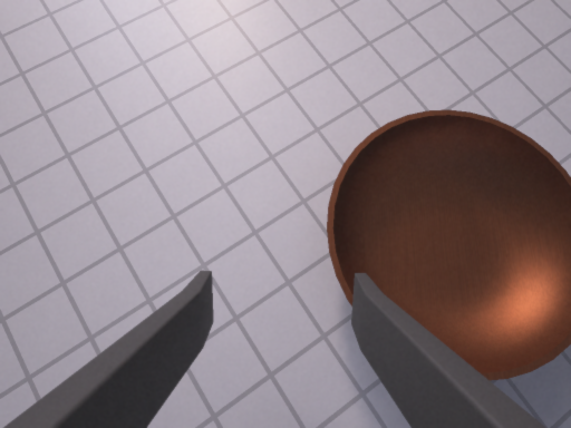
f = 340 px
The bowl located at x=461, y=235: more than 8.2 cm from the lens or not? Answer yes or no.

Yes

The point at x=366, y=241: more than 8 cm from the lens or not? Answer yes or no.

Yes

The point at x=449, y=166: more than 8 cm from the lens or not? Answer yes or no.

Yes

